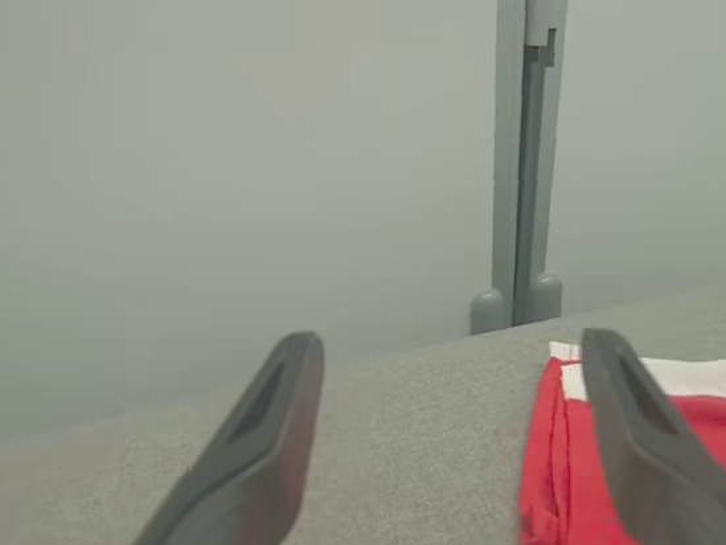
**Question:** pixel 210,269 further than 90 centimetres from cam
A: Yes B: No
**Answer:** B

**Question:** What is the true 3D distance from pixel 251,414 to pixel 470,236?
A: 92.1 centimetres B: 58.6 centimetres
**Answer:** B

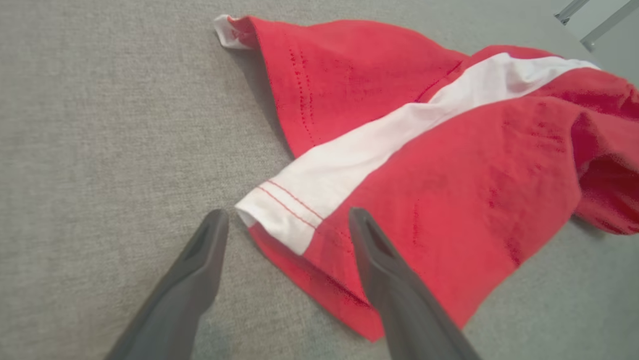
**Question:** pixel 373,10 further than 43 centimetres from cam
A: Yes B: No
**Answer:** B

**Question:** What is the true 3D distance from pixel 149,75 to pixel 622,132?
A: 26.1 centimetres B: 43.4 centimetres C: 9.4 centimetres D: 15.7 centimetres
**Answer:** A

